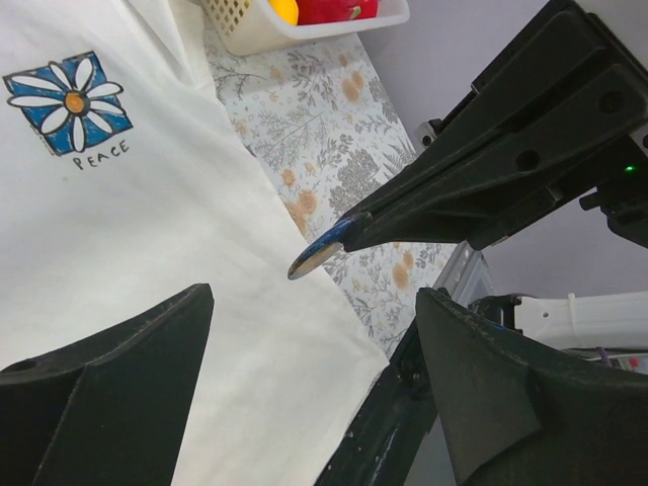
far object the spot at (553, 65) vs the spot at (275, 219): spot at (275, 219)
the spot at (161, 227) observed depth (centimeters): 36
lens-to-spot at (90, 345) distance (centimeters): 9
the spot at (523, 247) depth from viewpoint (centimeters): 78
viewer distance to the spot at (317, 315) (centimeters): 46
